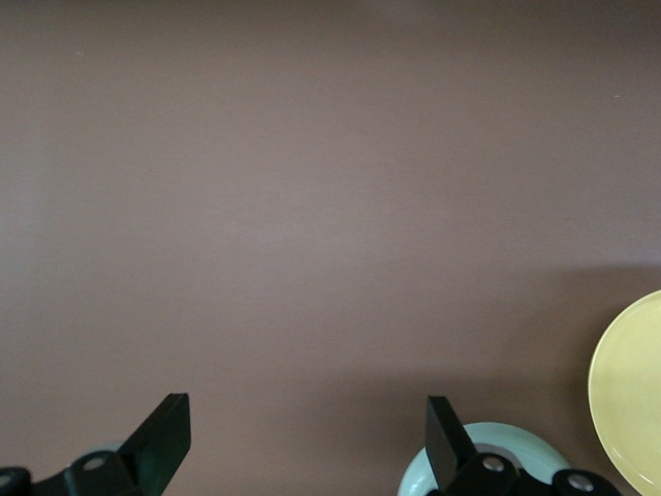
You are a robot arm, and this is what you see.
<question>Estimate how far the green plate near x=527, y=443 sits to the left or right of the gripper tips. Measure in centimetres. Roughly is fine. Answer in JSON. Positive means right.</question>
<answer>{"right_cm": 19}</answer>
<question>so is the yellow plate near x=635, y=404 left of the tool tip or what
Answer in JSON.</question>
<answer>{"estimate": false}</answer>
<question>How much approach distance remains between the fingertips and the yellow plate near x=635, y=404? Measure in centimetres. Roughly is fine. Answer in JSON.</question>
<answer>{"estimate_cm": 20}</answer>
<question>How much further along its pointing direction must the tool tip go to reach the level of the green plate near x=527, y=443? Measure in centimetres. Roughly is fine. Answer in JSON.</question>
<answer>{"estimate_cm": 19}</answer>
